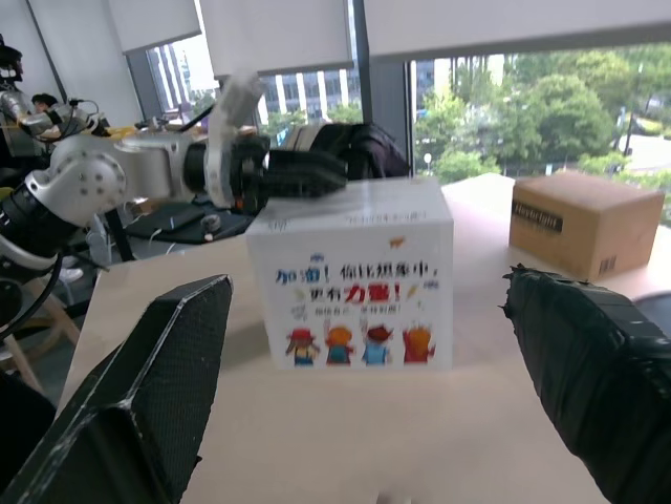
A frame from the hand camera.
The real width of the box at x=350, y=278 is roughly 6.2 inches.
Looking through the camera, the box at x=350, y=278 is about 13.1 inches away.
